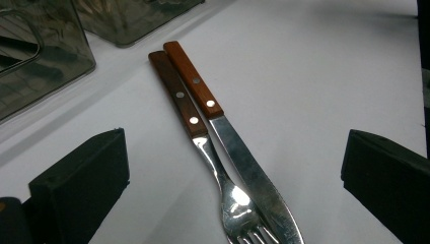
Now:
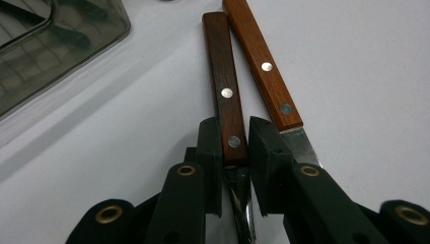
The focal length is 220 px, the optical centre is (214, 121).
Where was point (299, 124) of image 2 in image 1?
[220, 111]
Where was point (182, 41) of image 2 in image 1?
[135, 72]
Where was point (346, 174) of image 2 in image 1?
[257, 141]
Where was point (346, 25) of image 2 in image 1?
[250, 56]
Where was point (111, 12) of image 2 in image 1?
[80, 53]
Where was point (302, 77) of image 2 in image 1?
[223, 87]
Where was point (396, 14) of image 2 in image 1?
[280, 48]
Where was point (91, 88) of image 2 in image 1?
[64, 107]
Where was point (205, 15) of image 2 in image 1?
[150, 54]
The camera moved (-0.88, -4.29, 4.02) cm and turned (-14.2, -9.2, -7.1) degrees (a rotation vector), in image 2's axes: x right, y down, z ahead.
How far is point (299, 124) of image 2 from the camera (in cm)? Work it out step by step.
Same point in image 1: (220, 111)
Lens distortion: small
Without the rotation = (220, 111) rotated by (14.2, 9.2, 7.1) degrees = (262, 57)
Shift in y = 57 - 124 = -67 px
Pixels from centre = 57 - 121 = -64 px
Depth = (focal length · move down - pixels from centre · move ahead) / shift = (220 · (-4.29) - (-64) · 4.02) / (-67) = (-943.8 - (-257.28)) / (-67) = -686.52 / (-67) = 10.2 cm
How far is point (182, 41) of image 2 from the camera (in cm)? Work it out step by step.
Same point in image 1: (135, 72)
Lens distortion: small
Without the rotation = (135, 72) rotated by (14.2, 9.2, 7.1) degrees = (178, 6)
Shift in y = 6 - 41 = -35 px
Pixels from centre = 6 - 121 = -115 px
Depth = (focal length · move down - pixels from centre · move ahead) / shift = (220 · (-4.29) - (-115) · 4.02) / (-35) = (-943.8 - (-462.3)) / (-35) = -481.5 / (-35) = 13.8 cm
